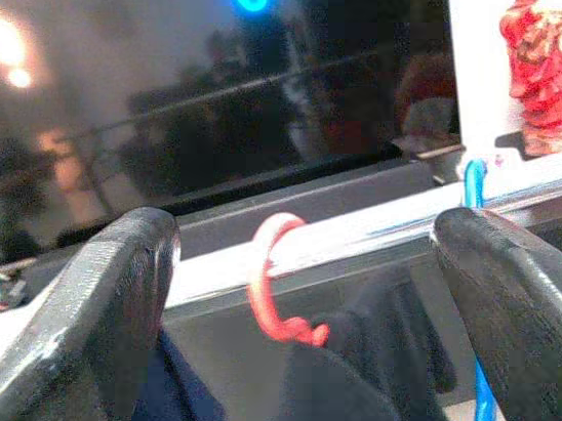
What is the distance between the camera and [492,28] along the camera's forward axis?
33.18 inches

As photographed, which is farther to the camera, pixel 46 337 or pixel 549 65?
pixel 549 65

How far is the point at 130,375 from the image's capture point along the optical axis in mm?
72

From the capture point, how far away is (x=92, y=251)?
7.3 centimetres

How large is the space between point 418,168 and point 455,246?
2.403ft

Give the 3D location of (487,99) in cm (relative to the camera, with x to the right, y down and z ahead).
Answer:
(45.4, -24.4, 89.8)

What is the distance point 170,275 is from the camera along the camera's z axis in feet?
0.315

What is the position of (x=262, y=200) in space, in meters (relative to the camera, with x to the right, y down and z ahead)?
(-0.035, -0.020, 0.789)

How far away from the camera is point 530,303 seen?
6.5 centimetres

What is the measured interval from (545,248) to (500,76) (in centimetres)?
96.7

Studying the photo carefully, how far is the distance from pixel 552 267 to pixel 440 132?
83.8 centimetres

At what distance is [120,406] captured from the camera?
7.0 centimetres

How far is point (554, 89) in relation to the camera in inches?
32.07

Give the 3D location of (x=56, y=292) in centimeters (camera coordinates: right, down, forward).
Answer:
(-3.5, 1.3, 6.5)

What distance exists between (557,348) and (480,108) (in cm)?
96.9

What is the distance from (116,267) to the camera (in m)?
0.068

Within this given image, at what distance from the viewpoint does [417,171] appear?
78.2 centimetres

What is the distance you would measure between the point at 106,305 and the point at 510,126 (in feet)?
3.416

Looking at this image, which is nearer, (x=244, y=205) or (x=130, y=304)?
(x=130, y=304)

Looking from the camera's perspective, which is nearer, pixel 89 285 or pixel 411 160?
pixel 89 285

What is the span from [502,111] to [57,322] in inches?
40.67
